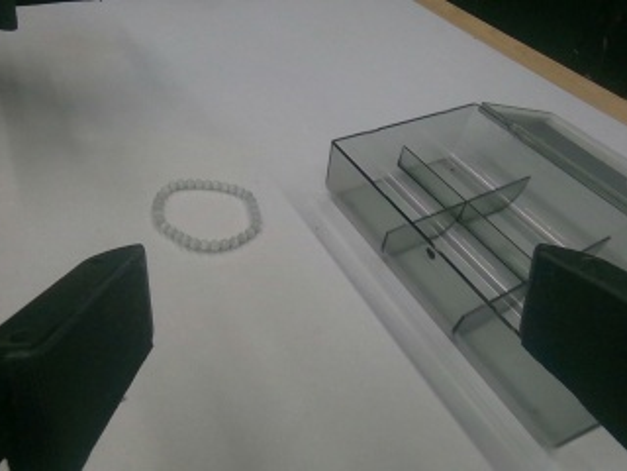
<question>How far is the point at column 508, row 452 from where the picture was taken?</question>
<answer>About 19.0 centimetres from the camera.</answer>
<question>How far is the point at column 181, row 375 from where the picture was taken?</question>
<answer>About 19.1 centimetres from the camera.</answer>
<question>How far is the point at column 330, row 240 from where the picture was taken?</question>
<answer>About 26.1 centimetres from the camera.</answer>
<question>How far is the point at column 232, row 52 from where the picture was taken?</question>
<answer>About 41.4 centimetres from the camera.</answer>
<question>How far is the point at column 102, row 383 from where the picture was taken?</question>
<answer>About 7.1 centimetres from the camera.</answer>
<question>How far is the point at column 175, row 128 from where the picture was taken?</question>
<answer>About 31.8 centimetres from the camera.</answer>
